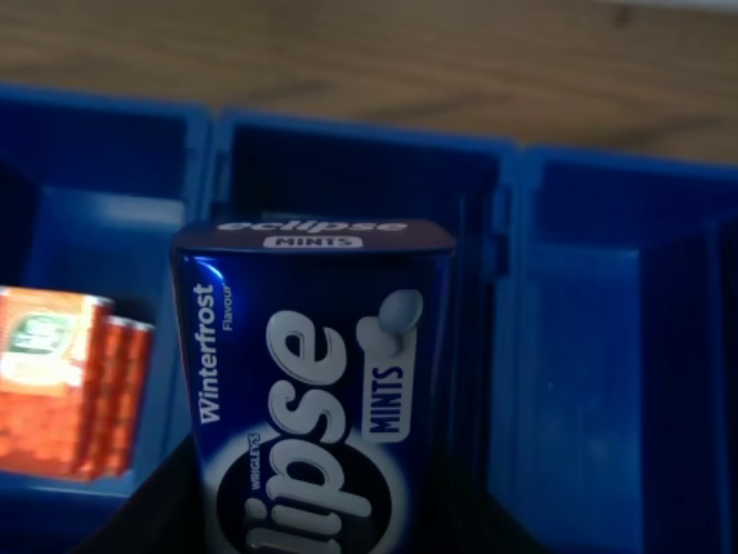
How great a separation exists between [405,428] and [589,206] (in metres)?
0.164

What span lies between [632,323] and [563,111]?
0.371 ft

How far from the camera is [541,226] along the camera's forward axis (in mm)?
226

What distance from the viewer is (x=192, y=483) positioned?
0.227 ft

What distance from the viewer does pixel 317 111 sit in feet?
0.826

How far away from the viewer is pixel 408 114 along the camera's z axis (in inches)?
10.17

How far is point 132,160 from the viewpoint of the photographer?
0.187 metres

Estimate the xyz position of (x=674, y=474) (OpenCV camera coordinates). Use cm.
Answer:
(12.3, 8.0, 21.4)

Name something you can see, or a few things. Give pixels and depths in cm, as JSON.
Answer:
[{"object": "orange pack", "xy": [59, 382], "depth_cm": 16.8}, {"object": "tray", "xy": [511, 183], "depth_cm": 16.8}]

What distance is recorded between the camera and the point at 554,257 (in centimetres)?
24.7

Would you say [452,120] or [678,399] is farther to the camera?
[452,120]

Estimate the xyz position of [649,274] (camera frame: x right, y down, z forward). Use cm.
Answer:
(12.8, -0.1, 24.3)

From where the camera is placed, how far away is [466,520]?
63 mm

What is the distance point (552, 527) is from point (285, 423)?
0.661 ft

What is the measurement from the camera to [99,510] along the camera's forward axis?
0.192m

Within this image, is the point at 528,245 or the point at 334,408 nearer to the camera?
the point at 334,408

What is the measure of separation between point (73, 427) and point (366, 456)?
0.475 feet

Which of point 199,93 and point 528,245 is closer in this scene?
point 528,245
